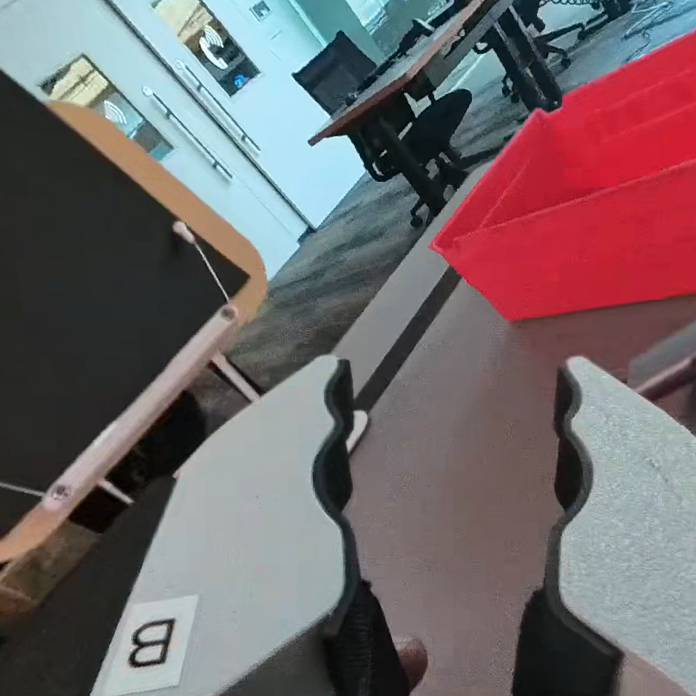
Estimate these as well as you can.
In the depth comparison of pixel <384, 114> and pixel <463, 374>, the closer one is pixel <463, 374>.
The additional distance from the camera to pixel <44, 353>, beyond pixel <570, 470>, is 16.6 inches.
The Euclidean distance from pixel <570, 470> to pixel <384, 114> measures 112.8 inches.
Measured in 3D, the distance from pixel <463, 374> to pixel <44, 353> is 13.1 inches.
